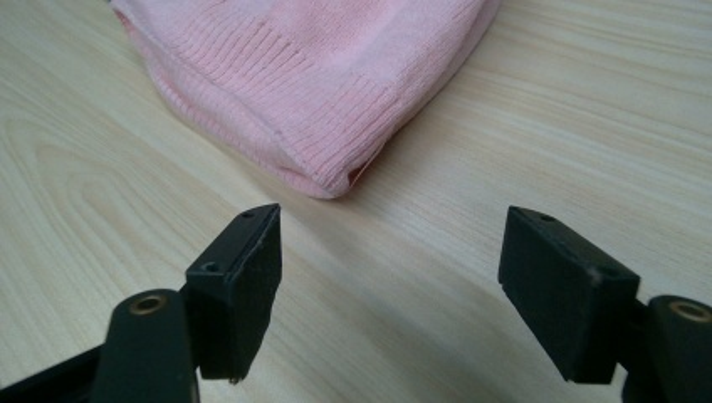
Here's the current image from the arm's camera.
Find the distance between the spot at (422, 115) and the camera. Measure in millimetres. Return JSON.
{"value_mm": 162}
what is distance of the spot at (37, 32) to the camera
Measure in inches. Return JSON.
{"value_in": 11}
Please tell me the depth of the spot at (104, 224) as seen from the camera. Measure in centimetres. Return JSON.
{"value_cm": 17}
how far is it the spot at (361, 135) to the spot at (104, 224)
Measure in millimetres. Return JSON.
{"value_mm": 127}
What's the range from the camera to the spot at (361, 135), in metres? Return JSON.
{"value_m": 0.14}
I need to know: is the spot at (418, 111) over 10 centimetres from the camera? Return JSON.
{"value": true}
